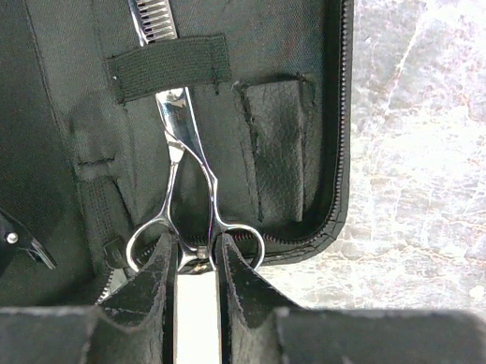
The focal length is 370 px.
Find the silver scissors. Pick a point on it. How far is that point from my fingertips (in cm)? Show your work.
Where the fingertips would meet: pixel (199, 242), depth ≈ 14.9 cm
Silver scissors: pixel (175, 109), depth ≈ 13.4 cm
Ahead = object depth - fingertip depth = 13.4 - 14.9 = -1.5 cm
Right of the fingertips ≈ -0.9 cm
Down from the fingertips ≈ -5.0 cm
Straight-line distance = √(ahead² + right² + down²) = √((-1.5)² + (-0.9)² + (-5.0)²) = 5.3 cm
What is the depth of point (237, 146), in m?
0.144
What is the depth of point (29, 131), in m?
0.139
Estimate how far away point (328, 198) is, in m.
0.149
